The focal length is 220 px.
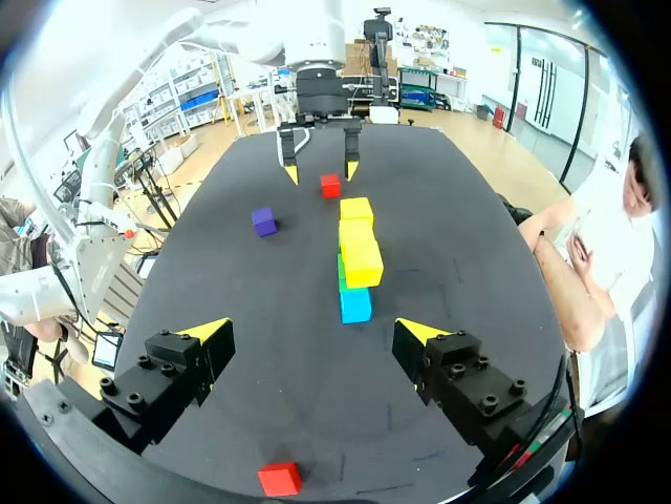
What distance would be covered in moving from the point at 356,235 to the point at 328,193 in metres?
0.196

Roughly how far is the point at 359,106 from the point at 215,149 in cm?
235.4

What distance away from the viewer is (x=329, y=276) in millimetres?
280

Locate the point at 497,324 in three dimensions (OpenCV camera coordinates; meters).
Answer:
(0.224, 0.102, 0.201)

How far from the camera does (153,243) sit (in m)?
1.550

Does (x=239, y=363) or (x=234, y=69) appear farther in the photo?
(x=234, y=69)

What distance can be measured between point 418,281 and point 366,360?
11.9cm

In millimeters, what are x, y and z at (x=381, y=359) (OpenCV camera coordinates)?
(63, 121, 204)

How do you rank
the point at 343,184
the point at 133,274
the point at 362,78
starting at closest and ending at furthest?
the point at 343,184 < the point at 133,274 < the point at 362,78

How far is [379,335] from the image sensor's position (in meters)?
0.222

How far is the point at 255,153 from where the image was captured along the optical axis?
1.776 feet

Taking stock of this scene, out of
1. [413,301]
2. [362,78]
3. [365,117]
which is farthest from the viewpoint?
[362,78]

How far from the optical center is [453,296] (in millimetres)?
238

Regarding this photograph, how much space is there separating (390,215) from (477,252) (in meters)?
0.154

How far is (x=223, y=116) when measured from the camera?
132.56 inches

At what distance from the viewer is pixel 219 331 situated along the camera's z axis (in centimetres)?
8.5

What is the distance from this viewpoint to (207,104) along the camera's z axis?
10.978 ft

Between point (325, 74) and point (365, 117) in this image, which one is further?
point (365, 117)

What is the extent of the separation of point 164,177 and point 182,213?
2741 millimetres

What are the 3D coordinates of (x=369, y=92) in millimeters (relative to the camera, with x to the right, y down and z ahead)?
(799, -2490, 2976)

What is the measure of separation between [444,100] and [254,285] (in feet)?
15.901

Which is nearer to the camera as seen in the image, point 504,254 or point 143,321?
point 143,321

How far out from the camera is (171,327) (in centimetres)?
24.1
